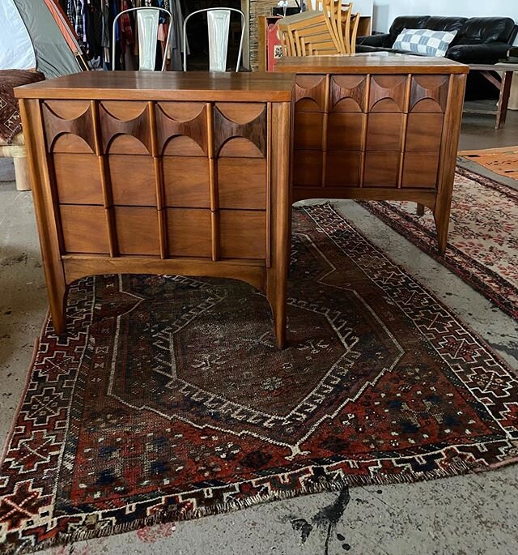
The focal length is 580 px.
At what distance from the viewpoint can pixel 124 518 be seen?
1.04 meters

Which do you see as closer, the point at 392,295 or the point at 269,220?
the point at 269,220

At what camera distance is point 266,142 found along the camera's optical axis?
1.42 meters

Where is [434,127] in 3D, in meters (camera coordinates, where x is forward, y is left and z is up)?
(2.10, -0.63, 0.54)

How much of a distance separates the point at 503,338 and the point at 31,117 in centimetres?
140

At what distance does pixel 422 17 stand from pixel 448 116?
6252mm

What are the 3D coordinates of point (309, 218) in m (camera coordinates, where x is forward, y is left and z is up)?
(2.66, -0.23, 0.27)

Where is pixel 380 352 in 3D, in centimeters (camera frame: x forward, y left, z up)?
(157, -33, -20)

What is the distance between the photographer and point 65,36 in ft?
15.7

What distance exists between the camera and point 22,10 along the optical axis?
4629mm

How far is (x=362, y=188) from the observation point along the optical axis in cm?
223

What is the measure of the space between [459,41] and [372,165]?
17.0 feet

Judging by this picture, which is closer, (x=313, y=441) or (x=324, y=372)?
(x=313, y=441)

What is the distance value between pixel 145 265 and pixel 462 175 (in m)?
2.41

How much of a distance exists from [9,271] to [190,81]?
1.02 meters

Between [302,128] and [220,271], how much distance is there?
34.5 inches

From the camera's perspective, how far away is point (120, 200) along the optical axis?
1545mm

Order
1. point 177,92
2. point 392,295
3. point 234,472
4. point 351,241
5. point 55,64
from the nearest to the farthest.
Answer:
point 234,472
point 177,92
point 392,295
point 351,241
point 55,64

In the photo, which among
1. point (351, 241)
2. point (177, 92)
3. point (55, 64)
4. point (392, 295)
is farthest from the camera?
point (55, 64)

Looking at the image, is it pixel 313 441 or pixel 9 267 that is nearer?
pixel 313 441

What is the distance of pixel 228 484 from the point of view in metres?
1.12

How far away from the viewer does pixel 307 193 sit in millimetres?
2303

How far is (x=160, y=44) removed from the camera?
6.69 m
